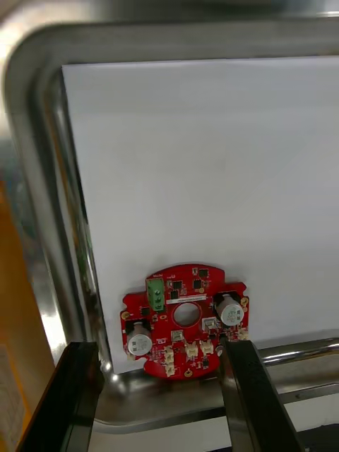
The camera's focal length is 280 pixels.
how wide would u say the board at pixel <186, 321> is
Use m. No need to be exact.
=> 0.09 m
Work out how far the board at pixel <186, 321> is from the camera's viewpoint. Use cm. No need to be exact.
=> 20 cm
